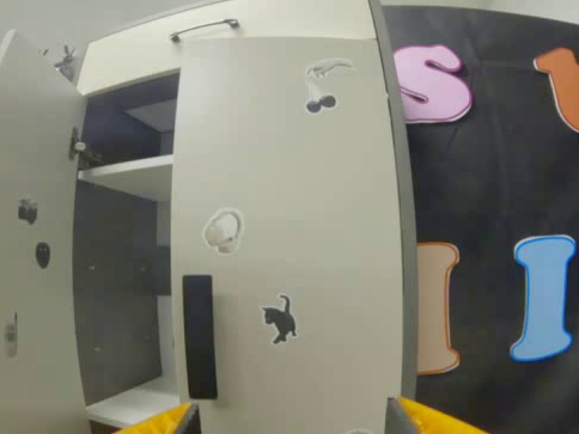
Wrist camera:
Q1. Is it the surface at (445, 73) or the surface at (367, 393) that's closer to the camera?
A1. the surface at (367, 393)

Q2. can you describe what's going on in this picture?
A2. a light-colored cabinet stands with its left door swung open, showing mostly empty shelves, while the other door is shut and decorated with a few stickers. to the right, big colorful letters are stuck on a black backing. yellow-orange gripper tips poke in at the bottom.

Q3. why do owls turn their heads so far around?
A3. their eyes can't move much in their sockets, so they turn their heads to look around.

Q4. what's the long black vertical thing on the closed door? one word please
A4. handle

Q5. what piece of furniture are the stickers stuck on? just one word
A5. cabinet

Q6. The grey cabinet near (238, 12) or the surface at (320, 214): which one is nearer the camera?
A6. the surface at (320, 214)

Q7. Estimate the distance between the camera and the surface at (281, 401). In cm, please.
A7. 40.8 cm

